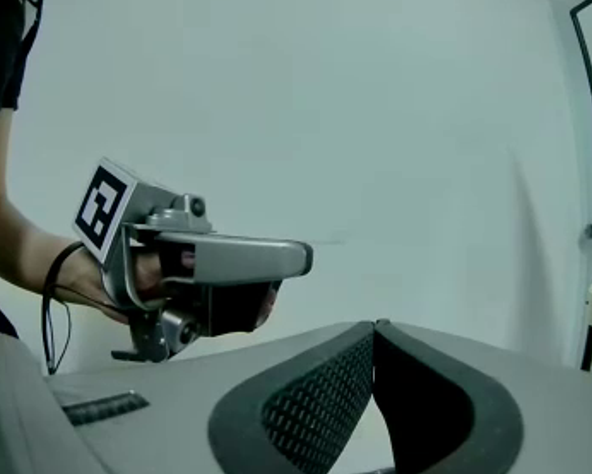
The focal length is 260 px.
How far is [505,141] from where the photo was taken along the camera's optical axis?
755 mm

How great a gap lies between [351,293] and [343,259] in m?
0.116

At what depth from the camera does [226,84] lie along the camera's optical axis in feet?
2.481

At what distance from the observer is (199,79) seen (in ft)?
2.479

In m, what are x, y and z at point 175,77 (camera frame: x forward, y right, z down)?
(0.756, -0.424, -0.490)

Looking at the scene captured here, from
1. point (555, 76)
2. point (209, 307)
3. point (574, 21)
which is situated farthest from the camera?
point (555, 76)

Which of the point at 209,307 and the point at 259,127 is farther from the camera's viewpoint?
the point at 259,127

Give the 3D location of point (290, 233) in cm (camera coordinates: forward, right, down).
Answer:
(80.3, -1.9, -1.0)

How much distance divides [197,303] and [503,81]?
4.192 ft

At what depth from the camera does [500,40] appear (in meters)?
0.702

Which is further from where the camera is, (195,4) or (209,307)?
(195,4)

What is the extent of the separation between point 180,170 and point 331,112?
0.501 metres

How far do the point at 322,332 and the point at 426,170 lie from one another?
0.834 metres

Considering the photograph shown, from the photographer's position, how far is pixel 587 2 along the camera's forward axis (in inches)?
8.19

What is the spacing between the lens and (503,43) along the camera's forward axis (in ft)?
2.306

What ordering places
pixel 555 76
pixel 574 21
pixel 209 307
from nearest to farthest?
pixel 209 307, pixel 574 21, pixel 555 76

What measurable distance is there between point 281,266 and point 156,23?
1068mm

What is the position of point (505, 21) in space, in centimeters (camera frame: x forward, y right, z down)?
(68.6, 94.4, -102.7)

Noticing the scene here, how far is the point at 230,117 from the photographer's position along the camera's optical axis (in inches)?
30.21

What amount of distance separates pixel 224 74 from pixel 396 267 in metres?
0.844

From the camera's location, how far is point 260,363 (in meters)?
0.085

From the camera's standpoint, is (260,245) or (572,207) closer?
(260,245)

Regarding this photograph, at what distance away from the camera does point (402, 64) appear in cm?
73.5
